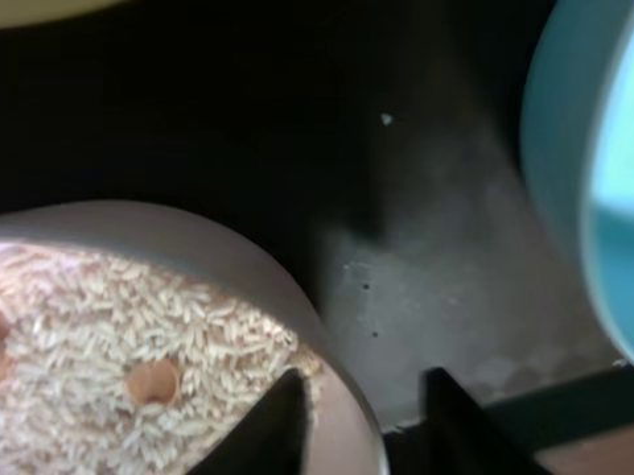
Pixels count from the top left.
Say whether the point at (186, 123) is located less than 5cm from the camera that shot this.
no

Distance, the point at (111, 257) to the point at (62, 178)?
2cm

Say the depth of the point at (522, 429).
15cm

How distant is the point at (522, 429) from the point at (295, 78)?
14cm

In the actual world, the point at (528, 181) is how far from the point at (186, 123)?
8cm

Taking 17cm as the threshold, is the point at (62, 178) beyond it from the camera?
no

